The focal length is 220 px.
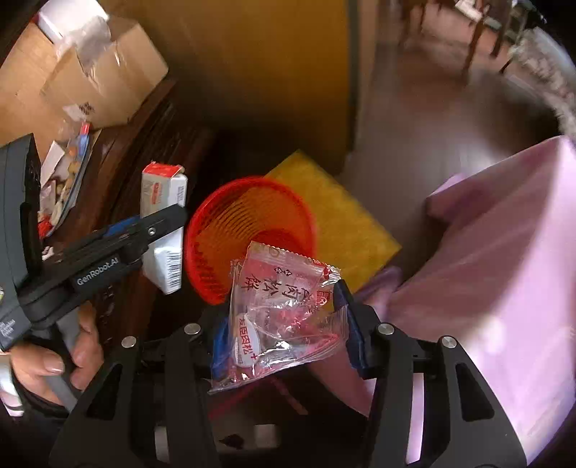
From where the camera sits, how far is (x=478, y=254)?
20.0 centimetres

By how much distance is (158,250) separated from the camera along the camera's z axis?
0.562 feet

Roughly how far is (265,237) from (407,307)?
1.081ft

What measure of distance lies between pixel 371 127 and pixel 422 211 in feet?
1.205

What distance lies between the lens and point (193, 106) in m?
0.560

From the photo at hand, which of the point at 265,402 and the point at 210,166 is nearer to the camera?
the point at 265,402

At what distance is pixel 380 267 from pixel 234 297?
0.402 metres

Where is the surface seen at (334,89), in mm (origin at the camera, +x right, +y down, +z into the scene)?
(94, -293, 387)

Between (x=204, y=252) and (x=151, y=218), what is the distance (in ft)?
0.852

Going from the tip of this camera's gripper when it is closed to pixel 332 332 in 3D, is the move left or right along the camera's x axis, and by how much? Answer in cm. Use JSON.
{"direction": "right", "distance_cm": 2.1}

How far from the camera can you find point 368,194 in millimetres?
660

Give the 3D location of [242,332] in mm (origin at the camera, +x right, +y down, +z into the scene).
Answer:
(-22, 47, 93)

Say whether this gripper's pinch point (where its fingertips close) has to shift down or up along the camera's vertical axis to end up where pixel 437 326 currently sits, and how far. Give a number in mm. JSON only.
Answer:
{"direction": "down", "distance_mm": 49}

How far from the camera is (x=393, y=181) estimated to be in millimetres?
654

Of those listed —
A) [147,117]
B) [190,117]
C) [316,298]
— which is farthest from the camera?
[190,117]

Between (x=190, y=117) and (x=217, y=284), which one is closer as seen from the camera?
(x=217, y=284)

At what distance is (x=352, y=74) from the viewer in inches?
13.12

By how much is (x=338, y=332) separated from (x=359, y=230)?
39.5 centimetres

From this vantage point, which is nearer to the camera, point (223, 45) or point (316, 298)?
point (316, 298)

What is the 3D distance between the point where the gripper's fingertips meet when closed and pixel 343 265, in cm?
34.7

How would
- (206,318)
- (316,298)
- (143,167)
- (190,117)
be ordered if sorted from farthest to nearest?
(190,117) → (143,167) → (316,298) → (206,318)

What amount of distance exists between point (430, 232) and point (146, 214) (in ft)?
2.292

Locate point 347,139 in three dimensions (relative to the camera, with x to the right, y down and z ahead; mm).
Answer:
(153, -239, 533)

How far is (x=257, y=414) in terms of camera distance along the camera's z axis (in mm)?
505

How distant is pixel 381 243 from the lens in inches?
17.69

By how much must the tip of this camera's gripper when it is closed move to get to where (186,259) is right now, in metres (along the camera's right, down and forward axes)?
(-0.168, 0.011, 0.199)

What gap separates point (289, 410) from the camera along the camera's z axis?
50.0 cm
